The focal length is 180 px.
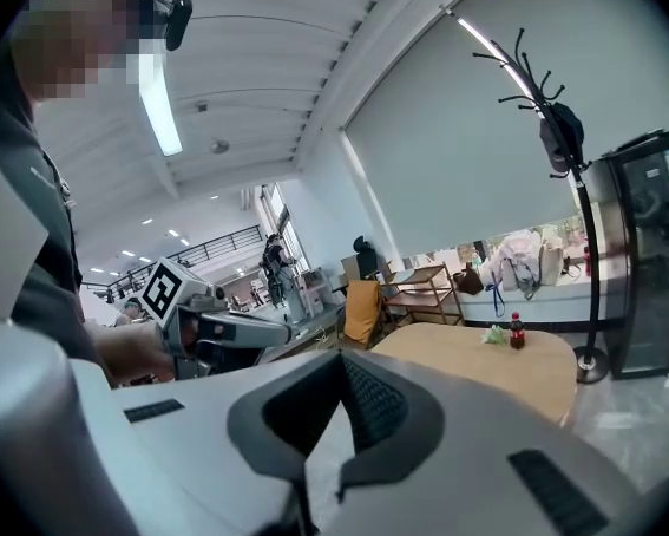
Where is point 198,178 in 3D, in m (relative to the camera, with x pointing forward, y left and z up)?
(2.030, 1.931, 1.238)

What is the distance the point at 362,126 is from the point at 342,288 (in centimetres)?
198.2

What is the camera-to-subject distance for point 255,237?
449.2cm

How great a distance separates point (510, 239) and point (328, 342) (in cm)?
215.4

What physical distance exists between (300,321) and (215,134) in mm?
2887

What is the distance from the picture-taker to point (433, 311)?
5.304ft

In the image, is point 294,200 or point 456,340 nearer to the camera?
point 456,340

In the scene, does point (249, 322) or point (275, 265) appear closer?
point (249, 322)

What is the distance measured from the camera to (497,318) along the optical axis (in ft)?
3.43

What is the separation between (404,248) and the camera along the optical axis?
194.5 centimetres

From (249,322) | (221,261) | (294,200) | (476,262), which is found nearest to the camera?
(249,322)

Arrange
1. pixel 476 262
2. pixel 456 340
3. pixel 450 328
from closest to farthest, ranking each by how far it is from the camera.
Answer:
pixel 456 340 → pixel 450 328 → pixel 476 262

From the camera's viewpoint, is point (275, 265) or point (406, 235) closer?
point (406, 235)

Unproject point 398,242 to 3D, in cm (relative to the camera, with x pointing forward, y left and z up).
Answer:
(198.4, -74.1, 29.6)

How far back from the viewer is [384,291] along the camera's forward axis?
196.0 cm

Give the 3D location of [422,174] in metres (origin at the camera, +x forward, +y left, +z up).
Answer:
(1.394, -0.798, 0.856)

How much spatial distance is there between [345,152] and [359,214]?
2.565 ft

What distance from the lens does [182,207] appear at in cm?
200.6

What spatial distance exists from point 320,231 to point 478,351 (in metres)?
2.78

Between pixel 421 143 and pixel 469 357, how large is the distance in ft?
5.37

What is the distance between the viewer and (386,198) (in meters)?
1.88

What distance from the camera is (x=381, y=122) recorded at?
1481 mm

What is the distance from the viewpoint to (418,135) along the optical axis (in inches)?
49.34
